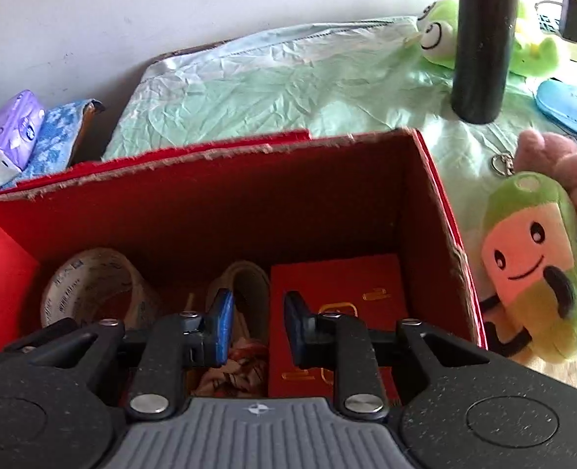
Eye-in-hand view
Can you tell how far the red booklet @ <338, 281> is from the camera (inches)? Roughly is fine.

9 in.

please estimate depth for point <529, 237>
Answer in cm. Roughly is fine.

19 cm.

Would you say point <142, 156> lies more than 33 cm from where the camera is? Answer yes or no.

No.

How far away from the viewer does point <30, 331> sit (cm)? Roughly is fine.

24 cm.

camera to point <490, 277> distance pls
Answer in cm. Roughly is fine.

23 cm.

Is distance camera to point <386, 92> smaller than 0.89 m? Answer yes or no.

Yes.

